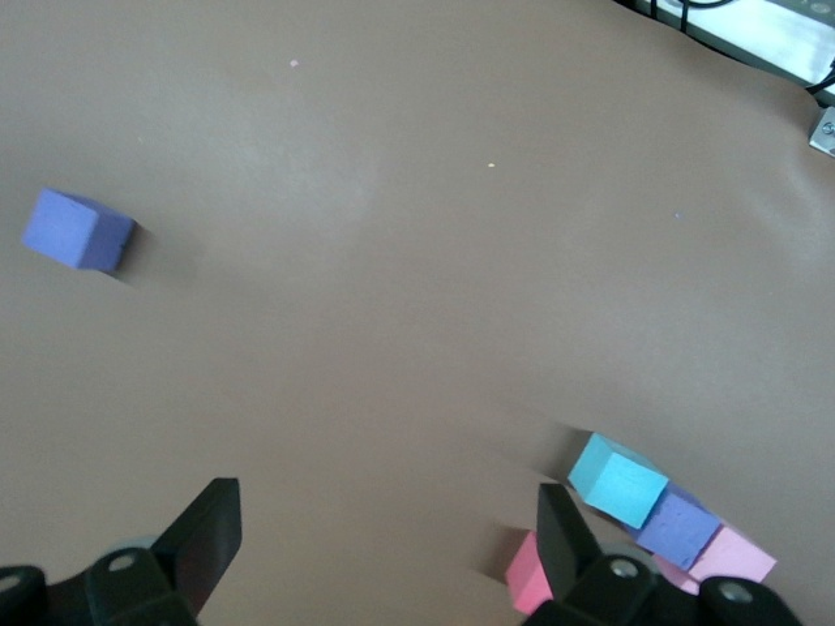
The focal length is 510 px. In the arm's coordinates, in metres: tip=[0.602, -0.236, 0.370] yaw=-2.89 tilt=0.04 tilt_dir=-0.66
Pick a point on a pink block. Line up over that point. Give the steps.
Pink block: pixel (529, 586)
Spot straight below the gripper: (420, 356)
Offset right in the picture ~ 0.104 m
Offset up in the picture ~ -0.223 m
Picture right, in the arm's axes = (cos(yaw), sin(yaw)) = (cos(-2.89), sin(-2.89)) = (-0.969, -0.249)
Picture up, in the arm's axes = (-sin(yaw), cos(yaw)) = (0.249, -0.969)
Move = offset right * picture right + offset up * picture up = 0.104 * (-0.969, -0.249) + (-0.223) * (0.249, -0.969) = (-0.156, 0.190) m
New position = tip + move = (0.602, -0.236) + (-0.156, 0.190) = (0.446, -0.046) m
Length of the move = sqrt((-0.156)**2 + 0.190**2) = 0.246 m
Lined up already (within 0.02 m)? 0.246 >= 0.02, so no
